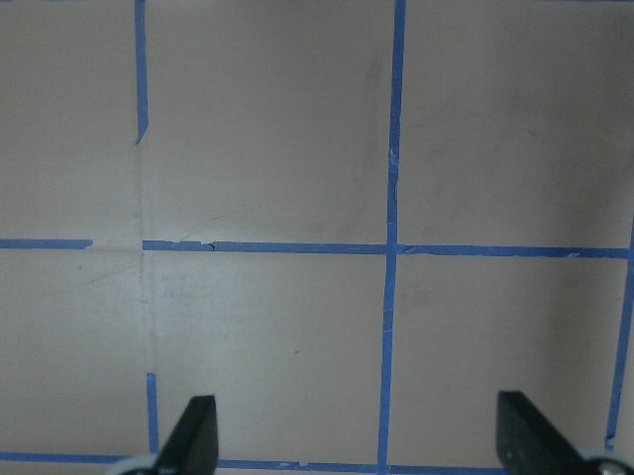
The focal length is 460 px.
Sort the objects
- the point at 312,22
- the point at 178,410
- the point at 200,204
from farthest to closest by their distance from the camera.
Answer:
the point at 178,410 → the point at 200,204 → the point at 312,22

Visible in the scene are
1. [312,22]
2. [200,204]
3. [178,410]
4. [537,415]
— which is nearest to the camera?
[537,415]

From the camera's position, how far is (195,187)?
453mm

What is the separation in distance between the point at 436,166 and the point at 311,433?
30.6cm

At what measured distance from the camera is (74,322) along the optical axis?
479 mm

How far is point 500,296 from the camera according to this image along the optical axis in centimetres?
46.1

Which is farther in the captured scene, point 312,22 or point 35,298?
point 35,298

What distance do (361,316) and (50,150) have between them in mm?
349

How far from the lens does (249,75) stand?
435mm

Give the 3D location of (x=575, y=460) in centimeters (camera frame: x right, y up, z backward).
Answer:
(6.1, -5.3, -10.9)

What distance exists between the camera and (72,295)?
47.4 centimetres

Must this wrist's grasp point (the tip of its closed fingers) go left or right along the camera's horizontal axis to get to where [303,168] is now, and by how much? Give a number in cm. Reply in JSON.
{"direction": "left", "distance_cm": 2.7}

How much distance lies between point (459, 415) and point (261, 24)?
0.437m

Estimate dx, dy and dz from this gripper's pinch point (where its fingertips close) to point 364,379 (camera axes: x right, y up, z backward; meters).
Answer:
(0.035, -0.090, -0.319)

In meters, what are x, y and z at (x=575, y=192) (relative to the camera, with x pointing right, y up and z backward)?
(0.246, 0.043, -0.443)

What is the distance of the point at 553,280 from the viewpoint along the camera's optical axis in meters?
0.457

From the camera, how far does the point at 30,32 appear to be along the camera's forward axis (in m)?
0.434

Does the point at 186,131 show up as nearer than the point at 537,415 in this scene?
No

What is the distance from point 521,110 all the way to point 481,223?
0.366ft

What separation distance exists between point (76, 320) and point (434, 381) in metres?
0.376

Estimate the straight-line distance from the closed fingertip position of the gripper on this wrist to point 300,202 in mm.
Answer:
308

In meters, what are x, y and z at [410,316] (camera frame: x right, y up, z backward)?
(0.093, -0.080, -0.467)

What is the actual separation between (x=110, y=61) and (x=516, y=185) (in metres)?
0.405

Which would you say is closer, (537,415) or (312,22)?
(537,415)

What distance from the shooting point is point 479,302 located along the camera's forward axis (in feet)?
1.517

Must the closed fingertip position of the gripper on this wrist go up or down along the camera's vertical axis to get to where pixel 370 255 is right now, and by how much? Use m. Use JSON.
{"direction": "up", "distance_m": 0.039}

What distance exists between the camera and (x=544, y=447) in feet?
0.371
